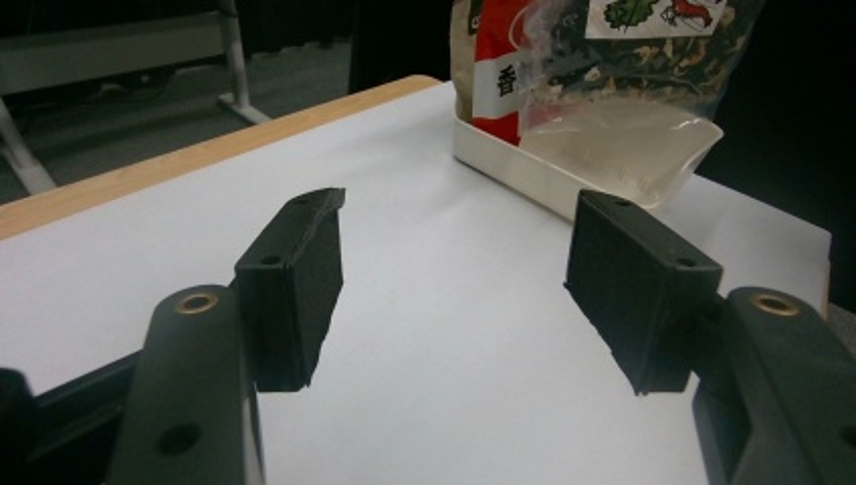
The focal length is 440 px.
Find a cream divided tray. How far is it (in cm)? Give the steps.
Pixel: (630, 152)
Edges: (479, 171), (704, 152)
Apparent span = √((704 − 479)² + (171 − 152)²) = 226 px
Physical span ≈ 20.5 cm
Depth = focal length × physical span / apparent span = 440 × 20.5 / 226 = 39.9 cm
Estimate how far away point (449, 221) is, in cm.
40.0
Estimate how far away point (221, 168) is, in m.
0.42
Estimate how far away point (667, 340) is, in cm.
8.1
